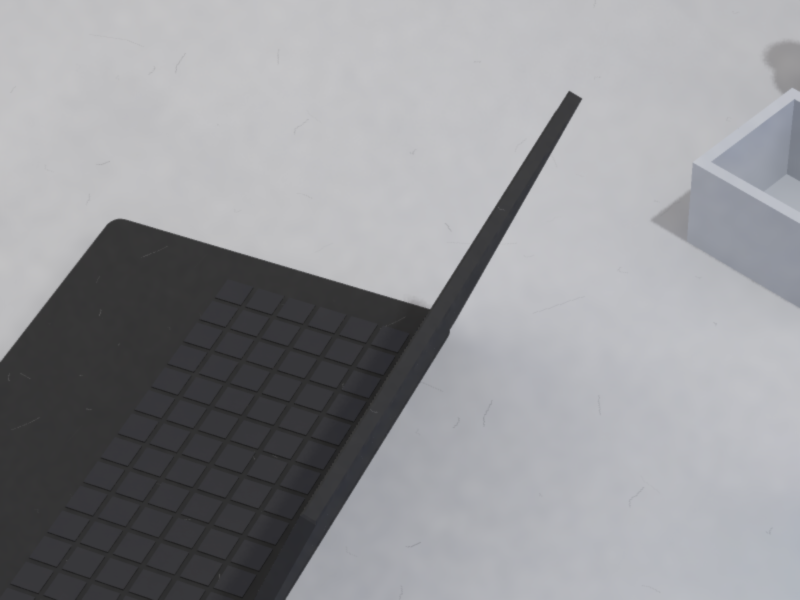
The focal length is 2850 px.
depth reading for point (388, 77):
1.74 metres
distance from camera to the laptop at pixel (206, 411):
1.52 metres
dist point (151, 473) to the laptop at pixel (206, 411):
0.05 metres
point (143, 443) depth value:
1.50 metres
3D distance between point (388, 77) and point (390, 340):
0.24 metres
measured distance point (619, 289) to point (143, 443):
0.29 metres
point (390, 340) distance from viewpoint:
1.55 metres
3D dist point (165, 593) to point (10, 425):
0.15 metres
